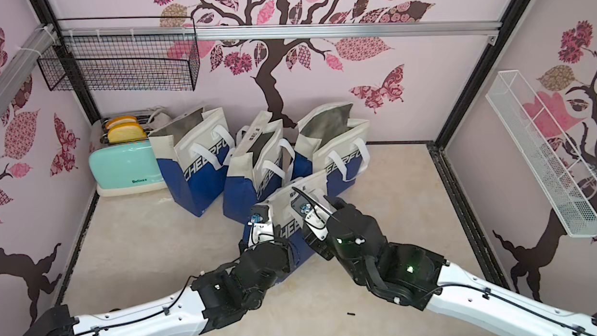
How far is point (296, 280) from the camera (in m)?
0.92
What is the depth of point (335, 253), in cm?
59.0
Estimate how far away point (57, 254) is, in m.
0.96
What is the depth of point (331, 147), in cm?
89.8
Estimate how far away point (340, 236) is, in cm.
49.9
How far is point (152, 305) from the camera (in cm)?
50.2
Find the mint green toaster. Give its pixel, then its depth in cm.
(116, 168), 99.7 cm
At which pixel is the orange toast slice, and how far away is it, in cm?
(116, 120), 102.6 cm
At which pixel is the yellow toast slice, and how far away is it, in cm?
(122, 133), 99.7 cm
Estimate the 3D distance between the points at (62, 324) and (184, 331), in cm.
16.6
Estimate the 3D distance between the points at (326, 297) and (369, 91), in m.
0.66
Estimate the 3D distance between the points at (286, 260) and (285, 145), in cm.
41.0
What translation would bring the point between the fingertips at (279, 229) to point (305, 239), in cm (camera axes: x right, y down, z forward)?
4.2, 0.0, -12.5
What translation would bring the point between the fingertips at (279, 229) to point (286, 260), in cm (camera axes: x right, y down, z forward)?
0.1, 2.1, -19.8
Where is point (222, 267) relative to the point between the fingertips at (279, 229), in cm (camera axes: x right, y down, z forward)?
-10.8, 4.1, -16.6
